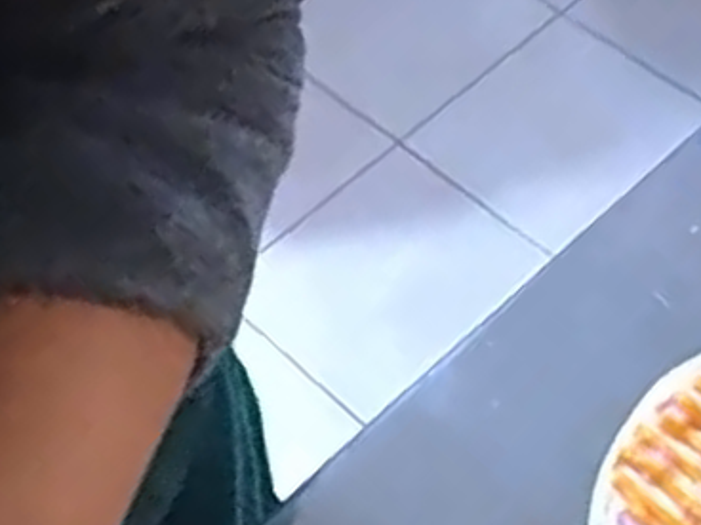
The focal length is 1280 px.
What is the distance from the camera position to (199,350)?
322 mm

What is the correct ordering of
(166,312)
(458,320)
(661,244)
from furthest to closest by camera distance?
(458,320) > (661,244) > (166,312)

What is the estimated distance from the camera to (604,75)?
1718 mm

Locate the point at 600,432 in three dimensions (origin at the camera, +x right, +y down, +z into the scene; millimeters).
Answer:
(124, 85, 626)

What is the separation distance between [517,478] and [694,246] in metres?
0.149

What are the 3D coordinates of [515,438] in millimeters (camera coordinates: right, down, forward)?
(83, 90, 644)

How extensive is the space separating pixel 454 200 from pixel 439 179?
3.6 centimetres

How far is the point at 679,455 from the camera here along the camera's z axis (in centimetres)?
55.3

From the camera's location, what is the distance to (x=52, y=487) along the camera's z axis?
28.6 centimetres

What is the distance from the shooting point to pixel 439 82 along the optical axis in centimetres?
188.8

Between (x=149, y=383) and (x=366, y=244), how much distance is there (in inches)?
56.89

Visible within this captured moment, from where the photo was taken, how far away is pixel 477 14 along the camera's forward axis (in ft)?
5.996

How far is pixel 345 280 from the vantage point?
1.774m

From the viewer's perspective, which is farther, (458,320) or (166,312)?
(458,320)

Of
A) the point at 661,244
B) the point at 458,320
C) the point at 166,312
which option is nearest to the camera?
the point at 166,312

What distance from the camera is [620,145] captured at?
1.741 m

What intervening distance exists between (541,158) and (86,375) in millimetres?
1558

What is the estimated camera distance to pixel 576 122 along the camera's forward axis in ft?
5.819

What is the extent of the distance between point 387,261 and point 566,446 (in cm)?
109.8

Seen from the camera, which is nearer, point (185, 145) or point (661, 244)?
point (185, 145)

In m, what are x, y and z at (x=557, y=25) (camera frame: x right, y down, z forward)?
(0.284, -0.326, 1.752)
